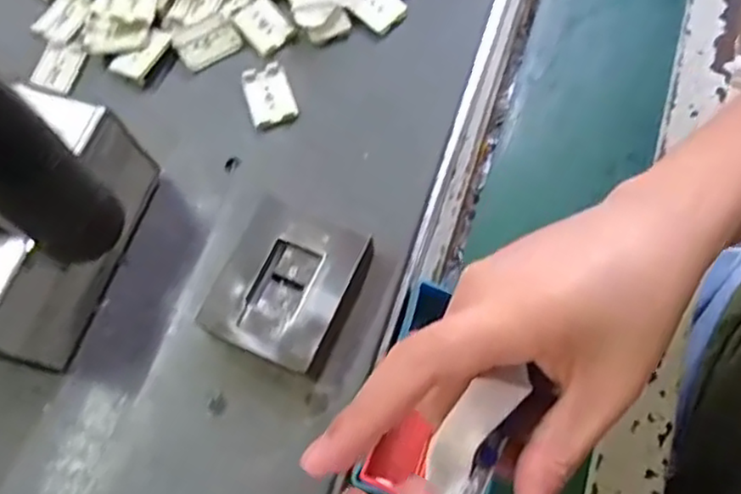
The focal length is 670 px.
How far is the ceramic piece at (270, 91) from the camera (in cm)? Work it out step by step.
Edge pixels: (253, 67), (273, 127)
Real span: about 3.9 cm
Span in the image = sqrt((273 - 253)^2 + (127 - 67)^2) = 63 px
Distance from the camera = focal length * real span / span in the image = 670 * 3.9 / 63 = 41.5 cm
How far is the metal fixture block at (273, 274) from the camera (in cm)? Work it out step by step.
Edge pixels: (320, 220), (255, 355)
Real span: about 8.1 cm
Span in the image = sqrt((320 - 255)^2 + (355 - 220)^2) = 150 px
Distance from the camera = focal length * real span / span in the image = 670 * 8.1 / 150 = 36.2 cm
